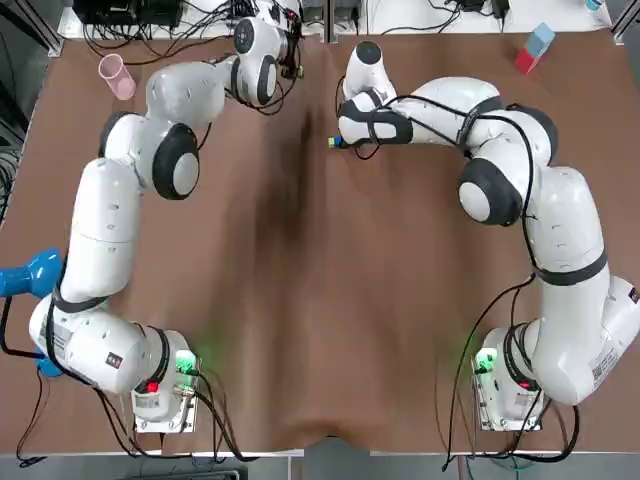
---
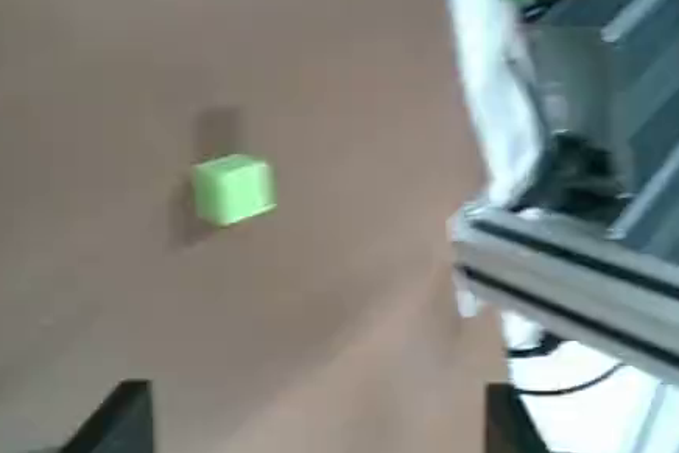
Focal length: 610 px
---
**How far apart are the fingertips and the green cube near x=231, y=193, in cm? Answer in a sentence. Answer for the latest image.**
It measures 9.2 cm.

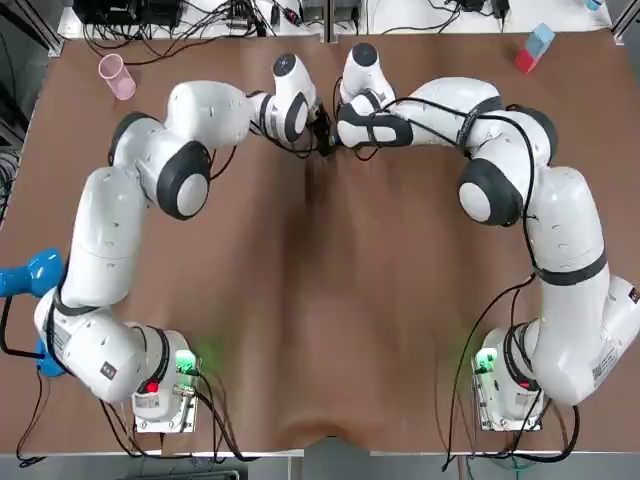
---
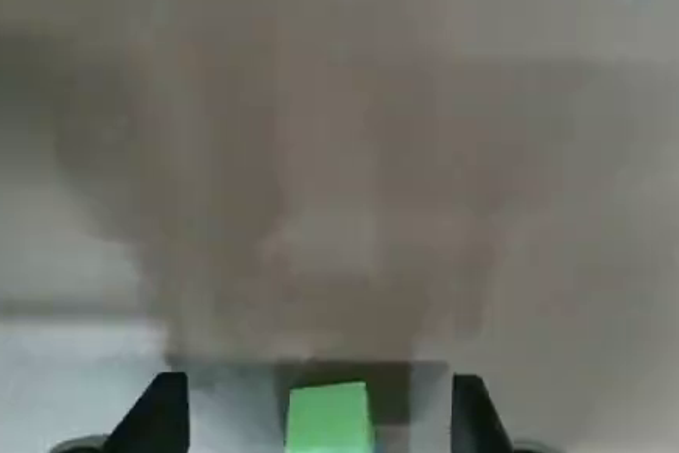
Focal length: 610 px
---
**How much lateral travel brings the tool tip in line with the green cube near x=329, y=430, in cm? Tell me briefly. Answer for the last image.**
0.3 cm right or so.

